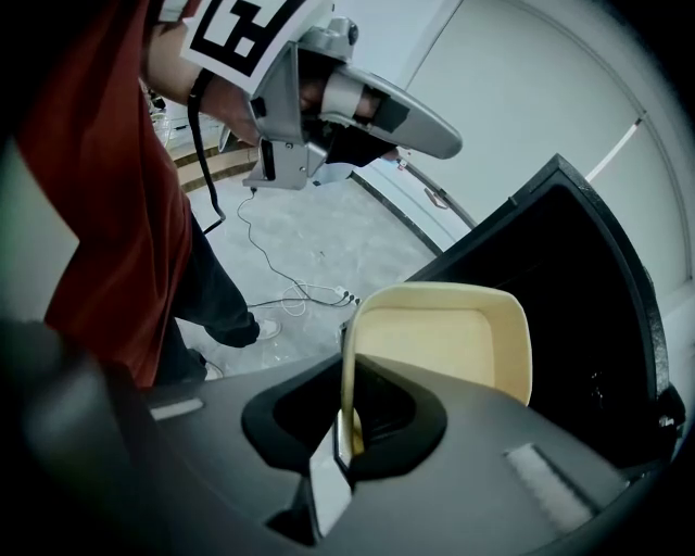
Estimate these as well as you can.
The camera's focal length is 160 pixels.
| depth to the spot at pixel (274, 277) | 37 inches |
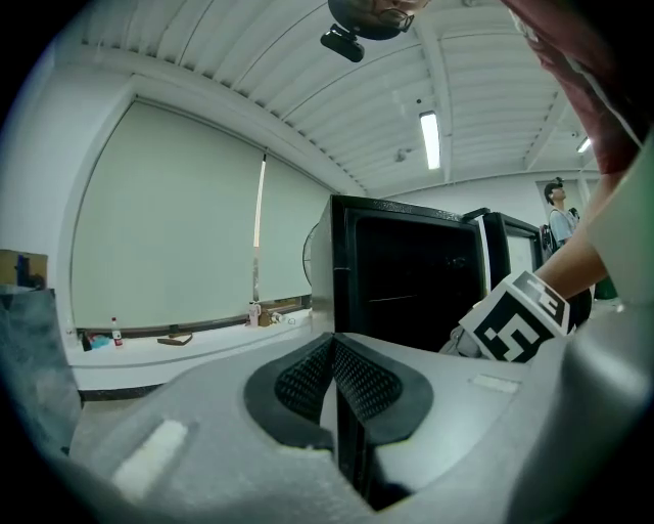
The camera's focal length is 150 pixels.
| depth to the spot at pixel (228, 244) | 55 inches |
